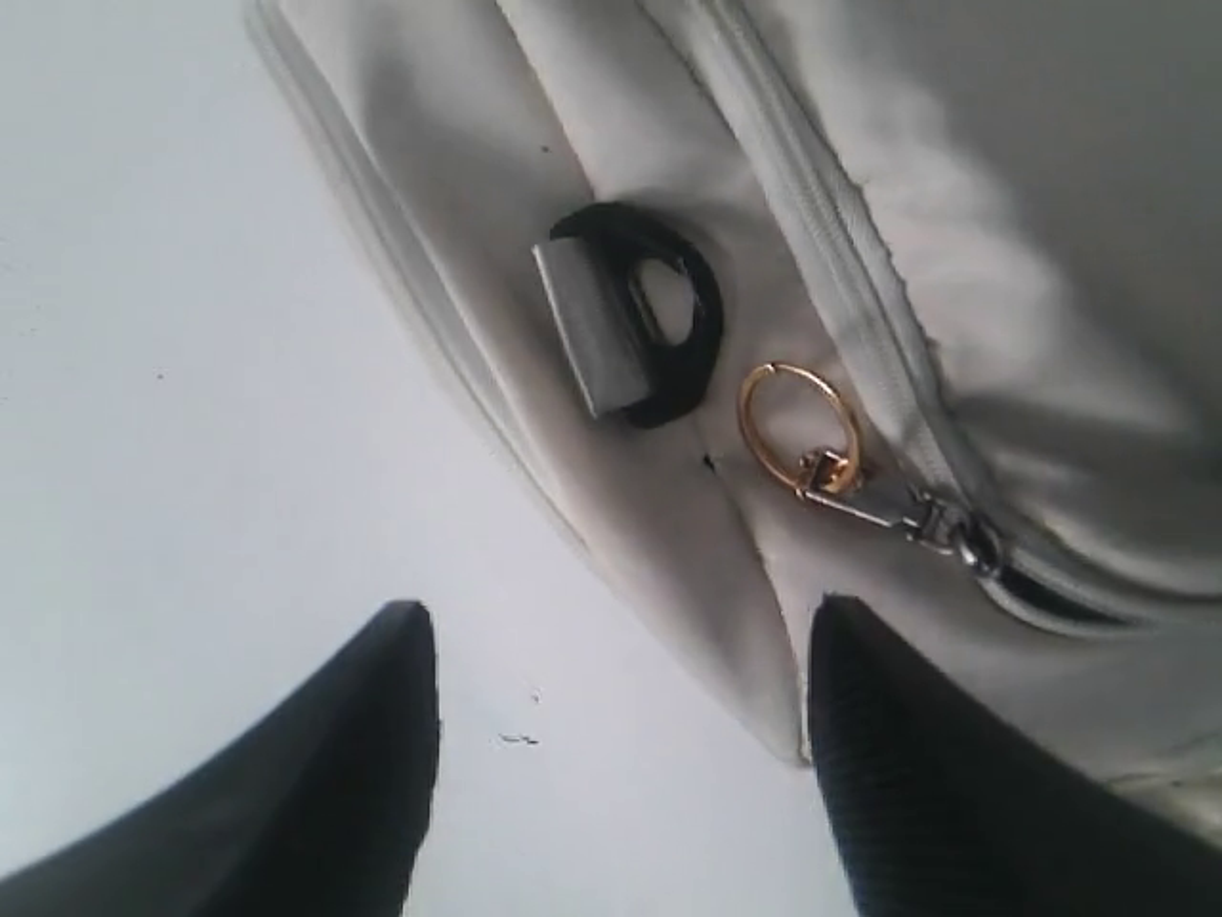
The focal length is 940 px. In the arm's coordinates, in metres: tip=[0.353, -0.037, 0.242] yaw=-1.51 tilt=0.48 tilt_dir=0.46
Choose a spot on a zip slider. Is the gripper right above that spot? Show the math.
Zip slider: at (829, 478)
Going straight down, the gripper lands at: (681, 607)
Offset right in the image ≈ 0.029 m
Offset up in the image ≈ 0.025 m
Image right, in the arm's axes = (cos(yaw), sin(yaw)) = (cos(-1.51), sin(-1.51)) = (0.061, -0.998)
Image up, in the arm's axes = (-sin(yaw), cos(yaw)) = (0.998, 0.061)
Move = offset right * image right + offset up * image up = 0.029 * (0.061, -0.998) + 0.025 * (0.998, 0.061) = (0.027, -0.027) m
New position = tip + move = (0.353, -0.037) + (0.027, -0.027) = (0.380, -0.064) m
Length of the move = sqrt(0.027^2 + (-0.027)^2) = 0.038 m
Lined up (within 0.02 m)? 0.038 >= 0.02, so no
